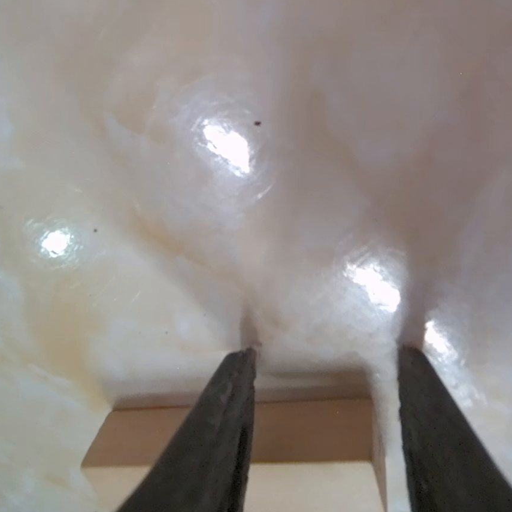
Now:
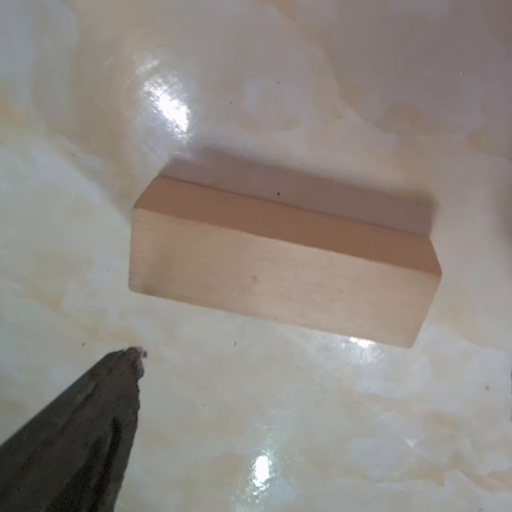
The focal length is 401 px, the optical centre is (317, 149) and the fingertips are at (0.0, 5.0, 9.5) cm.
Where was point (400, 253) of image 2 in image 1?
[340, 440]
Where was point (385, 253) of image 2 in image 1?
[327, 446]
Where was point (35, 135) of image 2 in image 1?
[12, 365]
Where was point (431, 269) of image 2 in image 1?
[366, 455]
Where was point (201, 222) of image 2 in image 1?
[147, 465]
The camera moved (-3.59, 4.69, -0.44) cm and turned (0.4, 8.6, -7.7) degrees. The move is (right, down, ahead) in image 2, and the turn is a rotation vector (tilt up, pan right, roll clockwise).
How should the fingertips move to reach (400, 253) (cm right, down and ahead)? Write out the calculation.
In image 1: (340, 440)
Lens distortion: small
With the camera's turn undone = (340, 440) rotated by (-0.4, -8.6, 7.7) degrees = (240, 444)
Disparity in y = 444 − 253 = 191 px
Pixels from centre = 444 − 149 = 295 px
Depth = (focal length × move down − pixels from centre × move ahead) / disparity = (401 × 4.69 − 295 × (-0.44)) / 191 = (1880.69 − (-129.8)) / 191 = 2010.49 / 191 = 10.5 cm
Right of the camera = (x − centre x) × depth / focal length = (400 − 317) × 10.5 / 401 = 2.2 cm
Down from the camera = (y − centre y) × depth / focal length = (253 − 149) × 10.5 / 401 = 2.7 cm
Offset = (right, down, depth) − fingertips = (2.2, 2.7, 10.5) − (0.0, 5.0, 9.5) = (2.2, -2.3, 1.0) cm
Between the fingers? no
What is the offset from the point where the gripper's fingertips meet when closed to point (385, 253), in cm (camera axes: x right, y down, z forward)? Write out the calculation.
In image 1: (327, 446)
Lens distortion: small
With the camera's turn undone = (327, 446) rotated by (-0.4, -8.6, 7.7) degrees = (225, 449)
Disparity in y = 449 − 253 = 196 px
Pixels from centre = 449 − 149 = 300 px
Depth = (focal length × move down − pixels from centre × move ahead) / disparity = (401 × 4.69 − 300 × (-0.44)) / 196 = (1880.69 − (-132)) / 196 = 2012.69 / 196 = 10.3 cm
Right of the camera ≈ 1.8 cm
Down from the camera ≈ 2.5 cm
Offset = (right, down, depth) − fingertips = (1.8, 2.5, 10.3) − (0.0, 5.0, 9.5) = (1.8, -2.5, 0.8) cm
Between the fingers? no
